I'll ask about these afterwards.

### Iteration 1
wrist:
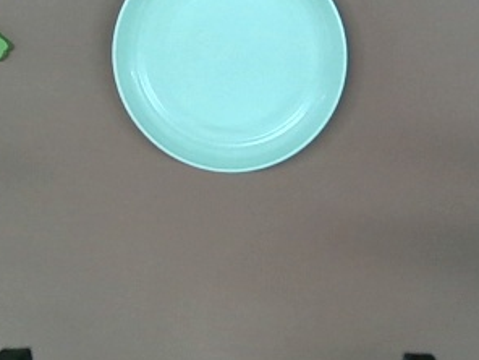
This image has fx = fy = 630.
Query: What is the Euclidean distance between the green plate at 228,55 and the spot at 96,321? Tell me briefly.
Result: About 307 millimeters, straight-line.
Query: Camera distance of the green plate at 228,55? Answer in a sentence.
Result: That's 546 millimeters.

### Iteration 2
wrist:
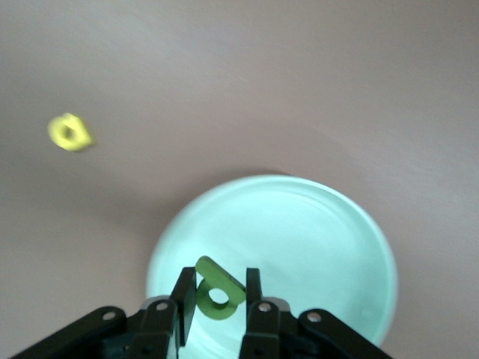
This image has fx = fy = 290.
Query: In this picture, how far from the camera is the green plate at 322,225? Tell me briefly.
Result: 245 millimeters, roughly.
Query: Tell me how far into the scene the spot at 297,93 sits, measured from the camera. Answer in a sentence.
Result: The camera is 237 millimeters from the spot at 297,93.

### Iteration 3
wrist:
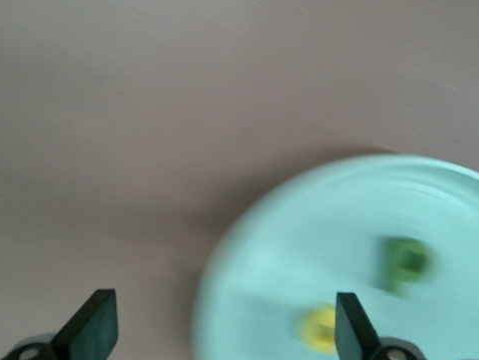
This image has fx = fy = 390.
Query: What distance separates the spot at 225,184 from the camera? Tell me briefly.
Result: Somewhere near 221 millimeters.

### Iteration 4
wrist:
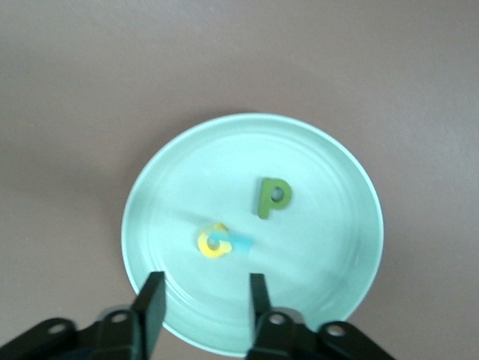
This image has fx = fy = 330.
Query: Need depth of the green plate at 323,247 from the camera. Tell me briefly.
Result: Roughly 277 millimeters from the viewpoint.
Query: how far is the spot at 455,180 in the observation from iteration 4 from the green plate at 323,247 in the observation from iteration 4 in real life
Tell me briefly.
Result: Around 122 millimeters, point to point.
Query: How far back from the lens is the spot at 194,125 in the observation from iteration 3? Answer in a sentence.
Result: It's about 215 millimeters away.
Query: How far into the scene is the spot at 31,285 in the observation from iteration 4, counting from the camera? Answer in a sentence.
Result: The camera is 286 millimeters from the spot at 31,285 in the observation from iteration 4.
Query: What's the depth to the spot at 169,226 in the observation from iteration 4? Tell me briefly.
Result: Looks like 268 millimeters.
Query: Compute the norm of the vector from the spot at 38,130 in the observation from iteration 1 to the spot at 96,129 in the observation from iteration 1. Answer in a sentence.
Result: They're about 55 millimeters apart.
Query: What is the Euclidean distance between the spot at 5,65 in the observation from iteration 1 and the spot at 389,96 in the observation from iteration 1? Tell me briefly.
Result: About 347 millimeters, straight-line.
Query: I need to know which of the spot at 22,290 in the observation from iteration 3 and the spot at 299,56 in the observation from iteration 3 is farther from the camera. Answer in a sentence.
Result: The spot at 22,290 in the observation from iteration 3 is the farther one.
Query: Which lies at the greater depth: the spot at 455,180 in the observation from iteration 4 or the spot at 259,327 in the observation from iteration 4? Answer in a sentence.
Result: The spot at 455,180 in the observation from iteration 4 lies farther out.
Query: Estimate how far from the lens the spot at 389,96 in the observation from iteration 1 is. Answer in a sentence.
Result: It's 555 millimeters away.
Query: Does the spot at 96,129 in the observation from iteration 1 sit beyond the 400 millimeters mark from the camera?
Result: yes
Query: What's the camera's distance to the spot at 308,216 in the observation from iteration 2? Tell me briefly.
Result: Estimated at 244 millimeters.
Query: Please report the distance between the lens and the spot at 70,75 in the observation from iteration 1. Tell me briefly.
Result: 567 millimeters, roughly.
